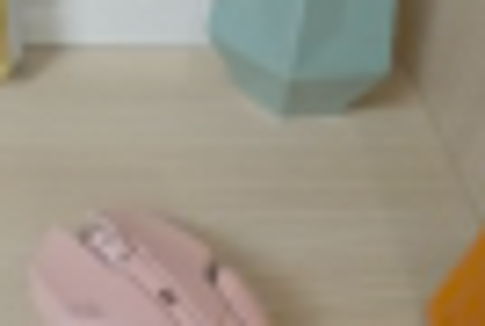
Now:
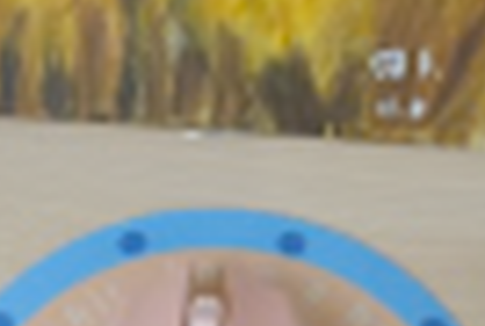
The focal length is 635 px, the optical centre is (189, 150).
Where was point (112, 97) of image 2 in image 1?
out of view
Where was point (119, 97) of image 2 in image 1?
out of view
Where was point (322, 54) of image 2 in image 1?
out of view
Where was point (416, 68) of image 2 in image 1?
out of view
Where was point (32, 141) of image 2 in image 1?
out of view
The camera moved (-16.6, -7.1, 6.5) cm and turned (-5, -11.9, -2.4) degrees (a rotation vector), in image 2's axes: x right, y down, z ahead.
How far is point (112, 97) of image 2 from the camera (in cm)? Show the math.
Match in image 1: out of view, so can't triangulate
Depth by eye ≈ 29.0 cm
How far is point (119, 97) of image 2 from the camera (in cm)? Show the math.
Match in image 1: out of view, so can't triangulate
Depth by eye ≈ 29.0 cm
